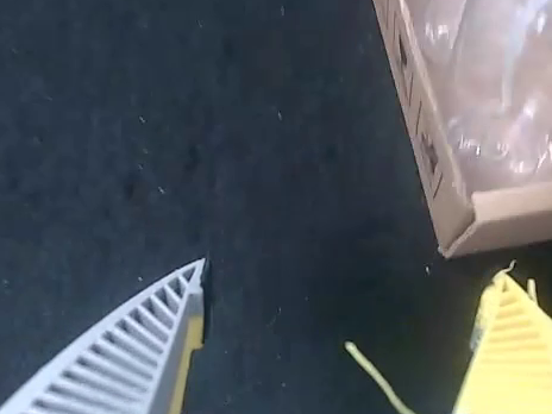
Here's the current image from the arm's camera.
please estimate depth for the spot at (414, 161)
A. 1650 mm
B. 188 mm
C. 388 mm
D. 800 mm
B
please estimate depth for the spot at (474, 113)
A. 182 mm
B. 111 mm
A
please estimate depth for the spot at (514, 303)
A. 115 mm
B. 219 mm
A
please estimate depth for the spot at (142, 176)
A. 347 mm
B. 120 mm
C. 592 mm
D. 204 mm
D
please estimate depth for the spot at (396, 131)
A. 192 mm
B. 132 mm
A
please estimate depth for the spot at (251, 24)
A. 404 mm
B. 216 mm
B
